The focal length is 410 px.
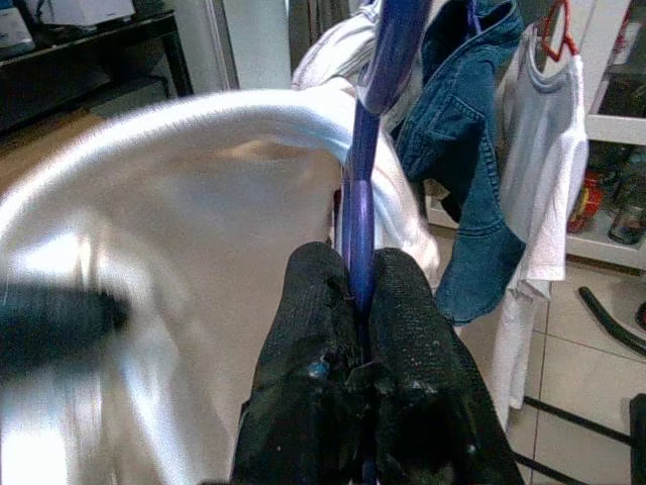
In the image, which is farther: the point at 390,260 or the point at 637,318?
the point at 637,318

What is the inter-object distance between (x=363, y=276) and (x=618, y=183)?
119.1 cm

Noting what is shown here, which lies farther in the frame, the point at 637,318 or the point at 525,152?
the point at 637,318

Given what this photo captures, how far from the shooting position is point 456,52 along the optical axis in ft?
1.417

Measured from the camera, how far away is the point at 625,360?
934 mm

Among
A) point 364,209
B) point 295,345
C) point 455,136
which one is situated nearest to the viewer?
point 295,345

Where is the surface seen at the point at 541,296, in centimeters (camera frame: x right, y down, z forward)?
(25.1, 6.8, 46.9)

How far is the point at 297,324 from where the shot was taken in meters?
0.065

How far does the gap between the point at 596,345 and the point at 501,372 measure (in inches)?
19.55

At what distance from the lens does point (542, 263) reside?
0.445 m

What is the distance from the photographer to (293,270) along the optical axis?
0.273 ft

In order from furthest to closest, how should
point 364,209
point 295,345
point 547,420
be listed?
point 547,420, point 364,209, point 295,345

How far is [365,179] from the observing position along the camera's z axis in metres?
0.083

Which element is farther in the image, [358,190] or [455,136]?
[455,136]

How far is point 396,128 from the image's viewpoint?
1.838 ft

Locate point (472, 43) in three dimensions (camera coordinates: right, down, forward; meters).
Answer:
(0.157, -0.204, 0.428)

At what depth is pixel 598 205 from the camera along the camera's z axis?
102.5cm

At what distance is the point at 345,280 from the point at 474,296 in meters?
0.467

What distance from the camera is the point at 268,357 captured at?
63 mm

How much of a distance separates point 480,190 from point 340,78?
193 mm

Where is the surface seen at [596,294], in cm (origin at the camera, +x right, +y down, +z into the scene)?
(71.7, 15.1, 106.9)

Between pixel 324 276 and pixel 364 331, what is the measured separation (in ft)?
0.041
